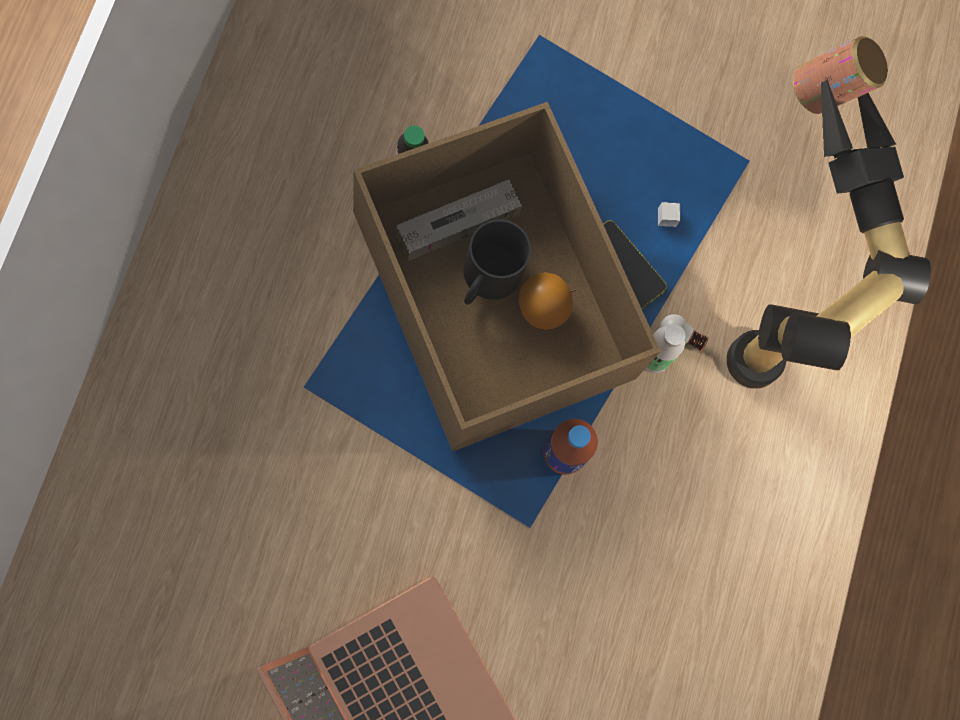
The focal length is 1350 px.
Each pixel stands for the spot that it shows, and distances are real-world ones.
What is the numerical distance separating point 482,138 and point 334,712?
2.748 feet

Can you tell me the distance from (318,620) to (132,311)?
531 mm

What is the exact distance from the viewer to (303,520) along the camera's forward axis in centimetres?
194.5

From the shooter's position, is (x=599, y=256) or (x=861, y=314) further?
(x=599, y=256)

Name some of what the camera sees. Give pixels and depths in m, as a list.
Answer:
- bottle (667, 347): 1.938 m
- cube (669, 214): 2.079 m

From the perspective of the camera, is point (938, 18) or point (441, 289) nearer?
point (441, 289)

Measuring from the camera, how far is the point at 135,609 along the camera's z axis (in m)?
1.893

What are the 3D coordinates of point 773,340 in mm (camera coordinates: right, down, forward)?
(406, -27, 1865)

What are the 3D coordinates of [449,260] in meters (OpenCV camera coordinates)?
(-0.046, -0.151, 2.055)

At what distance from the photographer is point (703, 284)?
6.855ft

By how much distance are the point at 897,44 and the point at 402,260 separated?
90.2cm

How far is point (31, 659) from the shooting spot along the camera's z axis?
1.864m

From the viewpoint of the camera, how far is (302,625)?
75.16 inches

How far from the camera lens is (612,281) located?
1.943m

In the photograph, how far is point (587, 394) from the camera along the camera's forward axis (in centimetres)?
198.6

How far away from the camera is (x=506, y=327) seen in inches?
80.22

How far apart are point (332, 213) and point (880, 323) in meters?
0.866

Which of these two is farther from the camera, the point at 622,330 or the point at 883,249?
the point at 622,330
